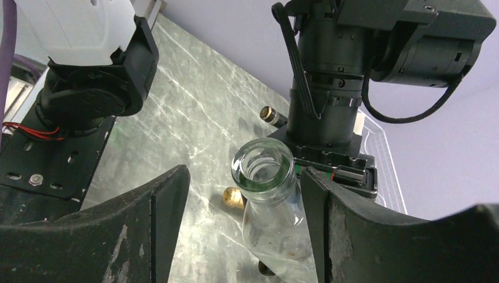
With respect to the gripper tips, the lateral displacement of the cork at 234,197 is 24 millimeters to the left.
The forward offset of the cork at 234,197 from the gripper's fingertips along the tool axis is 100 millimeters.
